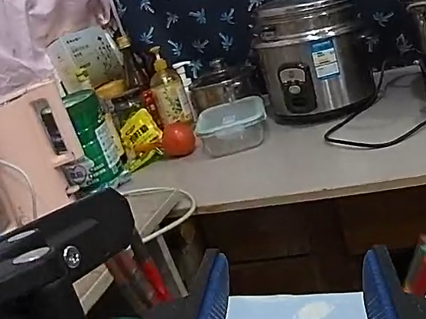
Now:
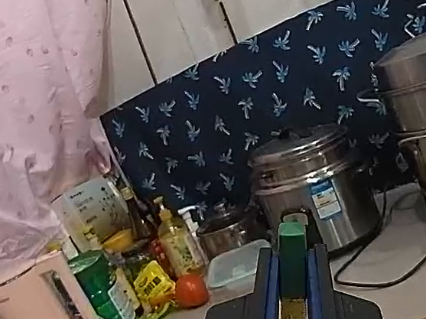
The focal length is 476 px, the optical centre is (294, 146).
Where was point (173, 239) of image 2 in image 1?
[166, 89]
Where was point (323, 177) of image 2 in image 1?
[324, 36]
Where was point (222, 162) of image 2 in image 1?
[223, 21]
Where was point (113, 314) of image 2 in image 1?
[97, 154]
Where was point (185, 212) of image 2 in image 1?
[180, 66]
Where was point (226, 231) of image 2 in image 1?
[219, 86]
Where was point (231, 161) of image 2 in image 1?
[232, 21]
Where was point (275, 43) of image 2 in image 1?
out of view
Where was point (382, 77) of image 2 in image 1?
out of view
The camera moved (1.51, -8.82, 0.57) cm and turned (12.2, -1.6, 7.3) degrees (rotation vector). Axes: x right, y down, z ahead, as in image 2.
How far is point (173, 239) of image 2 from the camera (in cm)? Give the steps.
Match in image 1: (166, 89)
Lens distortion: too large to triangulate
Estimated depth ≈ 117.0 cm
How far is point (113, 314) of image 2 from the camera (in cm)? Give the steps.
Match in image 1: (97, 154)
Lens distortion: too large to triangulate
Estimated depth ≈ 88.1 cm
